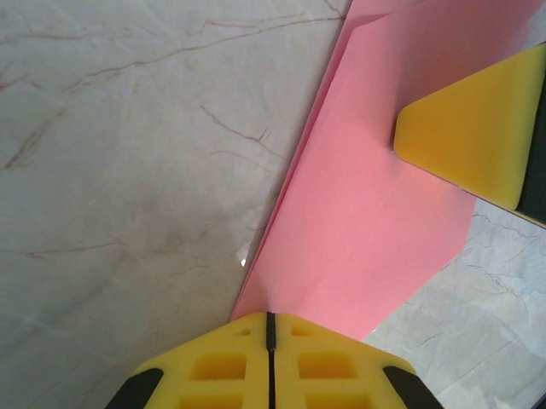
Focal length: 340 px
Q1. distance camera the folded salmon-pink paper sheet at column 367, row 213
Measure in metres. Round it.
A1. 0.11 metres

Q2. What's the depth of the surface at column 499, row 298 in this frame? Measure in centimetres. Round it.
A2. 19 centimetres

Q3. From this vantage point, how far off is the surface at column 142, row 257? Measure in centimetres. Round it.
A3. 7 centimetres

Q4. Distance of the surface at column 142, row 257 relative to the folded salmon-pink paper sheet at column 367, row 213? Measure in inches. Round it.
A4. 3 inches

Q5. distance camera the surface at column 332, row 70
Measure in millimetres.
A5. 88 millimetres

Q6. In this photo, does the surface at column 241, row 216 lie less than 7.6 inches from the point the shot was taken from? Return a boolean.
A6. True

